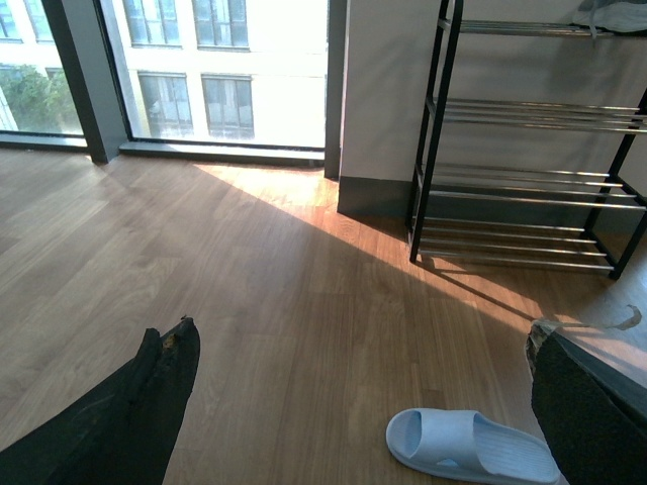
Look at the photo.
the surface at (134, 222) camera range: 115.4 centimetres
range offset the surface at (315, 67) behind the surface at (295, 419): 85.7 centimetres
dist the surface at (315, 67) to the surface at (295, 419): 127.5 centimetres
the surface at (565, 166)/the surface at (297, 47) closer to camera: the surface at (565, 166)
